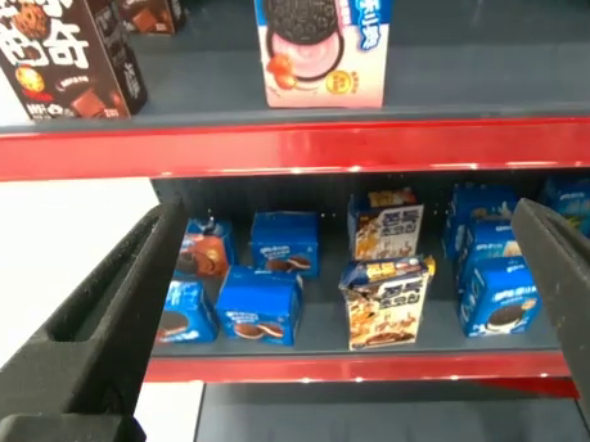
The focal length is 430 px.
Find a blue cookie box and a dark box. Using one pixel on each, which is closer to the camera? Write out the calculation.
Blue cookie box: at (286, 230), depth: about 67.7 cm
Dark box: at (57, 39), depth: about 29.1 cm
Compare the depths: 29.1 < 67.7
Answer: dark box
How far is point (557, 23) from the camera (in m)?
0.425
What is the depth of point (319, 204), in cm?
76.3
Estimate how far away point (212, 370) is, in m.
0.634
